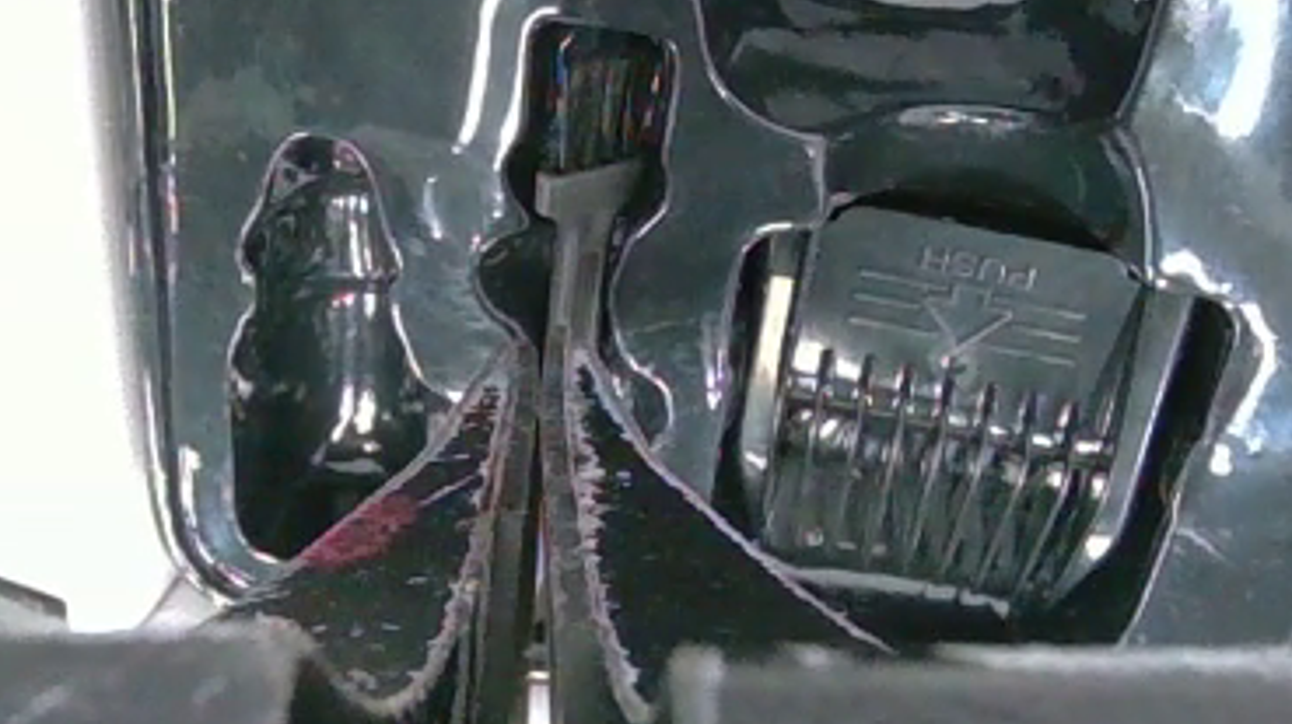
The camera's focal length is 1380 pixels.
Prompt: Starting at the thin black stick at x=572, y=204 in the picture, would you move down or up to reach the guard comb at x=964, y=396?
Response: down

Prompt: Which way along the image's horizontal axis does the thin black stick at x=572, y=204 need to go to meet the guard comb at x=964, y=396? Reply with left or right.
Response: right

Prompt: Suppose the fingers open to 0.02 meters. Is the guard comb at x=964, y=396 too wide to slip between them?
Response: yes

